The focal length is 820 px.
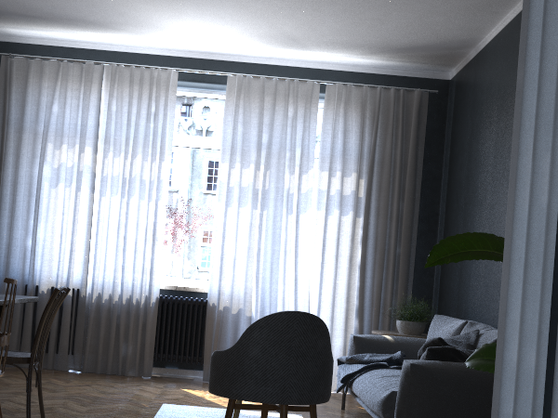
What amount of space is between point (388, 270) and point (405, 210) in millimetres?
563

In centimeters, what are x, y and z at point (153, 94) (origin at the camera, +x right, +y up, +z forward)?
(-113, 103, 748)

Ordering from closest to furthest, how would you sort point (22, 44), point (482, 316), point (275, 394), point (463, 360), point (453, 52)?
point (275, 394) < point (463, 360) < point (482, 316) < point (453, 52) < point (22, 44)

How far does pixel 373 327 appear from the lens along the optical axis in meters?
7.34

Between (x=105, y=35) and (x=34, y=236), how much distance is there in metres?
1.89

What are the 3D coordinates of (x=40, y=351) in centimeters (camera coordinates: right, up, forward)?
(-139, -83, 473)

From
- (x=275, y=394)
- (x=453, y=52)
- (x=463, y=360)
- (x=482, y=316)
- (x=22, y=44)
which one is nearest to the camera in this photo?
(x=275, y=394)

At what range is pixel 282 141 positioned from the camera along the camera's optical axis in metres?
7.46

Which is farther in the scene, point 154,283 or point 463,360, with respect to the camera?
point 154,283

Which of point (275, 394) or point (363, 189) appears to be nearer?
point (275, 394)

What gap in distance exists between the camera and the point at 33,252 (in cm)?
731

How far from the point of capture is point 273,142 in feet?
24.6

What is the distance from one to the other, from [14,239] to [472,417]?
4725 millimetres

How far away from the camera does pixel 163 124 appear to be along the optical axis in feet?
24.3

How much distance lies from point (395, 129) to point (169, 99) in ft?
6.73

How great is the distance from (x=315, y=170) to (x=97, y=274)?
2.26m

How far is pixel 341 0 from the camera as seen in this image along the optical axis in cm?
606

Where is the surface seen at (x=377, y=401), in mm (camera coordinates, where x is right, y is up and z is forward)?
(547, -1076, 4545)

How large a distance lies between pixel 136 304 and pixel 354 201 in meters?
2.17

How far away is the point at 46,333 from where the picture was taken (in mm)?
4785

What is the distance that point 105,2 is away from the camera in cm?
650

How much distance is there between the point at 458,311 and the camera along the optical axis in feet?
21.9

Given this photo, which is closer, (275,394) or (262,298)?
(275,394)
